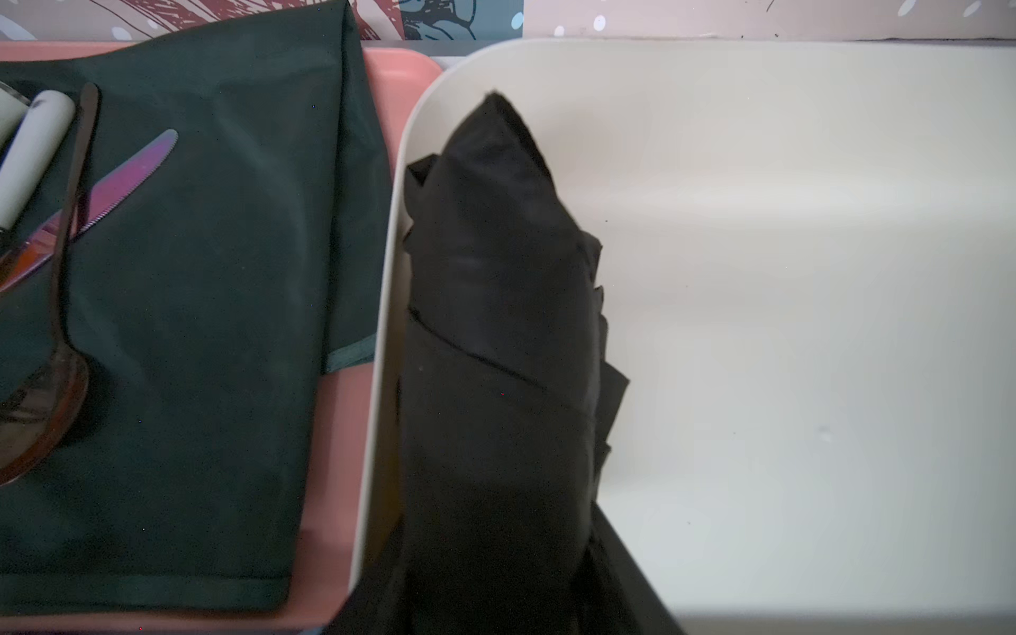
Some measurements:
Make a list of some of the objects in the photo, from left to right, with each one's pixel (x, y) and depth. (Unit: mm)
dark green cloth: [207, 310]; 164 mm
pink tray: [398, 78]; 220 mm
white plastic tray: [807, 269]; 185 mm

